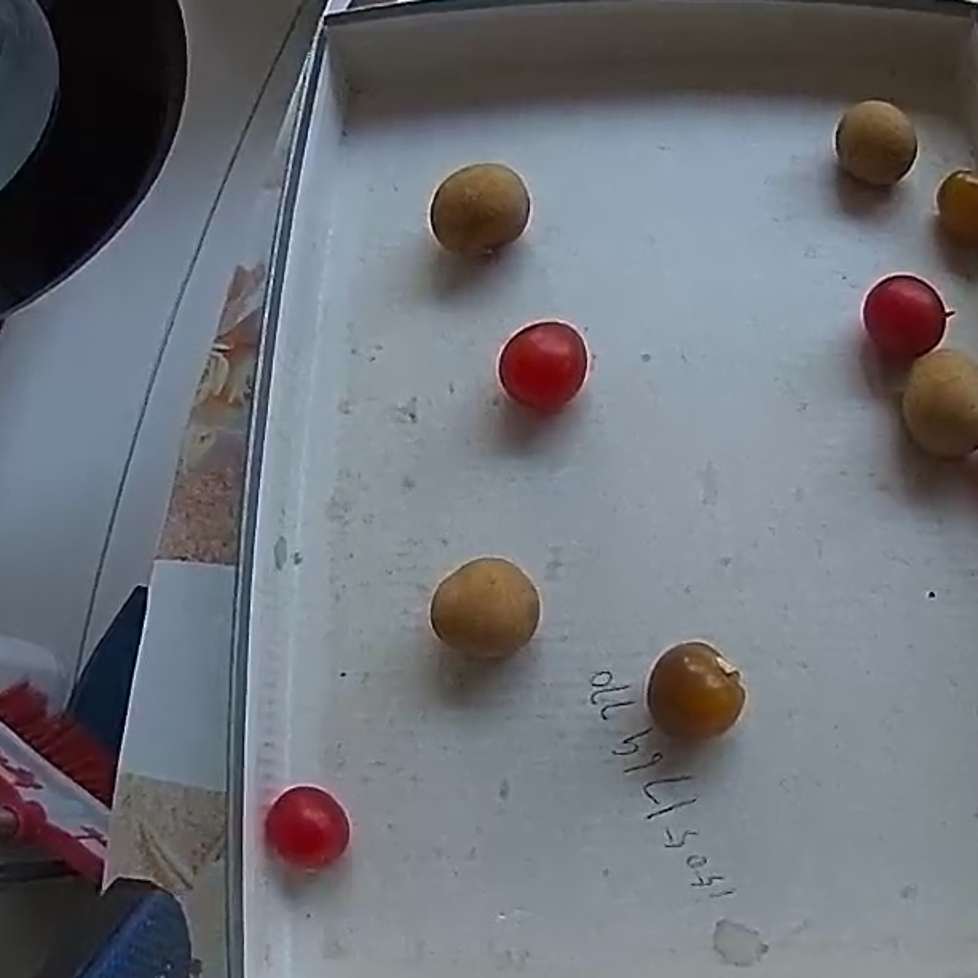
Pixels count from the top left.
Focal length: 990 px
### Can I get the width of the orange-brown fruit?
2.2 centimetres

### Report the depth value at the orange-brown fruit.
Roughly 22.4 centimetres from the viewpoint.

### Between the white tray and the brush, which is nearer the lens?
The white tray sits closer.

